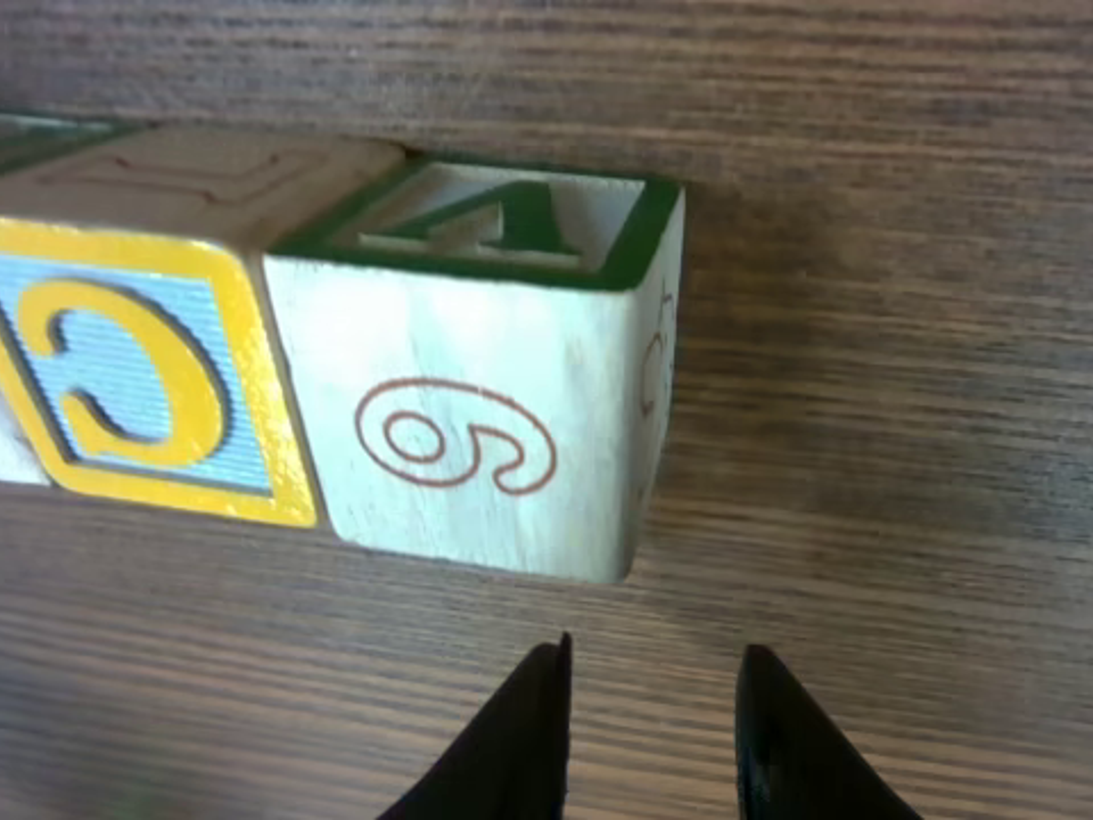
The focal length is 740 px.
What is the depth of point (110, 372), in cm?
6.3
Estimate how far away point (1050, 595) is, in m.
0.10
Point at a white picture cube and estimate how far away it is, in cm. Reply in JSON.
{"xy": [474, 292], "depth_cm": 5.4}
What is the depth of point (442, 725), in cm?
13.8
